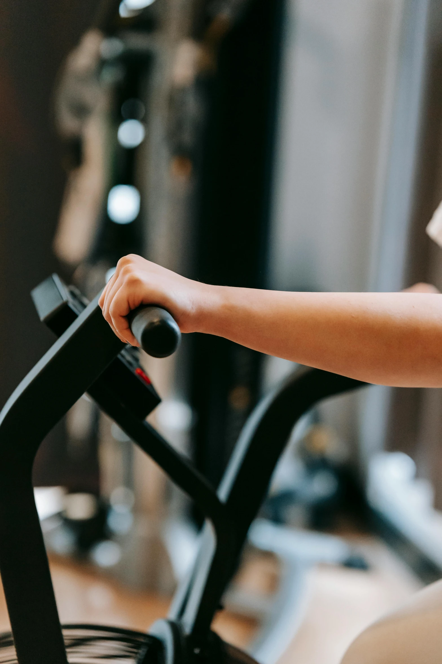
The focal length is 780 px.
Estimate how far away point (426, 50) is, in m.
1.019
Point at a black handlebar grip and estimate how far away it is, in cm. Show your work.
Position in the image: (155, 331)
Edge pixels: (134, 308), (174, 351)
Apparent size = sqrt((174 - 134)**2 + (351 - 308)**2) = 59 px
Real size ~ 4.5 cm
Distance = focal length * real size / apparent size = 780 * 4.5 / 59 = 59.5 cm
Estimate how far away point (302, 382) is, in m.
0.943
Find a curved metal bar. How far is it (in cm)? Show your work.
Position in the image: (252, 485)
Edge pixels: (184, 630), (307, 367)
Apparent size = sqrt((307 - 184)**2 + (630 - 367)**2) = 290 px
Real size ~ 35.0 cm
Distance = focal length * real size / apparent size = 780 * 35.0 / 290 = 94.1 cm
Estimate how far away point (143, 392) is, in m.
0.803
